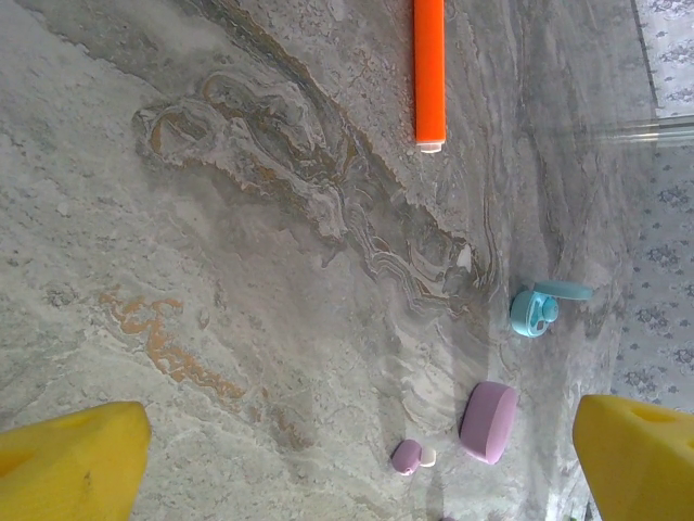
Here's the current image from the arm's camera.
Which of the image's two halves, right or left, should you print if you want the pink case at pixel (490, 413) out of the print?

left

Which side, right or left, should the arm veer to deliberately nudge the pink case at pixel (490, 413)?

right

